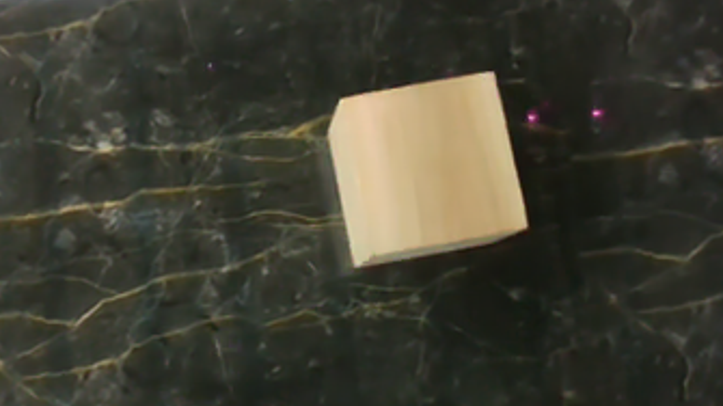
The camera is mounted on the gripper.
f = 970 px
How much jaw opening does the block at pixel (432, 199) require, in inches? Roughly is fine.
3 inches
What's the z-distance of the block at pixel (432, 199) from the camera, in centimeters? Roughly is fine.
36 centimeters
